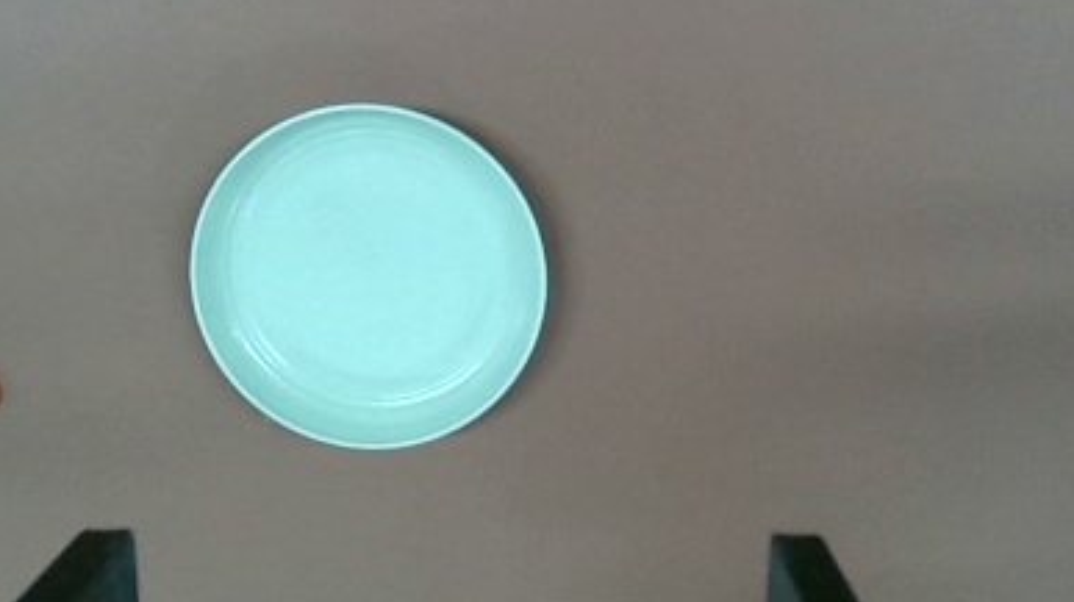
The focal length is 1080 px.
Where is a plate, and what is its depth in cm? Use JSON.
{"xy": [370, 253], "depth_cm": 61.2}
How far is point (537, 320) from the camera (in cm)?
59.5
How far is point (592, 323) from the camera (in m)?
0.619
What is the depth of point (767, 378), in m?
0.621
